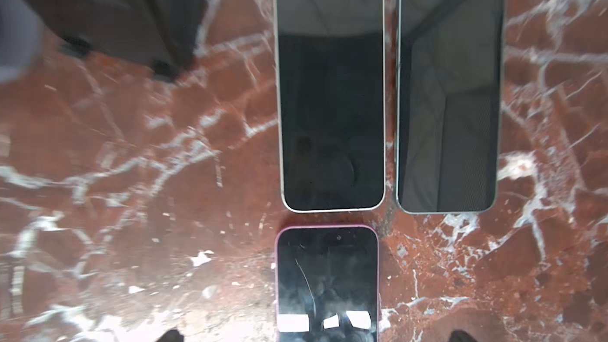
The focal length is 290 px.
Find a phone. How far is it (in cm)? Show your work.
Pixel: (327, 258)
Endpoints: (277, 330), (377, 330)
Apparent size = 377 − 277 = 100 px
Physical size ≈ 7.0 cm
Depth = focal length × physical size ÷ apparent size = 290 × 7.0 ÷ 100 = 20.3 cm
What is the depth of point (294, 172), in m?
0.201
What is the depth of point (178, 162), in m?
0.203
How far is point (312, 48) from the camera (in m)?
0.194
